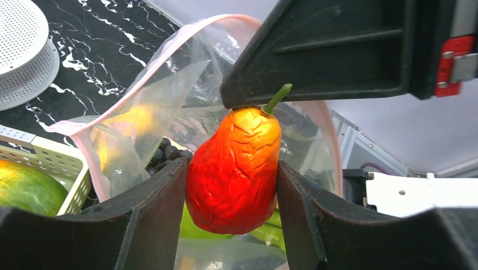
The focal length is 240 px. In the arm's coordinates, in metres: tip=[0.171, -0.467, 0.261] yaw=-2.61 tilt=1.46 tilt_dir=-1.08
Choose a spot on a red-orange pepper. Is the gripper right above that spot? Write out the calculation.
Red-orange pepper: pixel (237, 140)
Spot straight below the gripper: (230, 166)
Offset right in the picture ≈ -0.007 m (measured parallel to the ground, though from here the point appears right of the landing spot)
Offset up in the picture ≈ -0.002 m
Picture right, in the arm's axes = (cos(yaw), sin(yaw)) = (cos(-2.61), sin(-2.61)) = (-0.862, -0.507)
Picture up, in the arm's axes = (-sin(yaw), cos(yaw)) = (0.507, -0.862)
Move = offset right * picture right + offset up * picture up = -0.007 * (-0.862, -0.507) + (-0.002) * (0.507, -0.862) = (0.005, 0.005) m
Target = tip + move = (0.171, -0.467) + (0.005, 0.005) = (0.176, -0.462) m
Length of the move = sqrt(0.005^2 + 0.005^2) = 0.007 m
Lined up (within 0.02 m)? 0.007 < 0.02, so yes
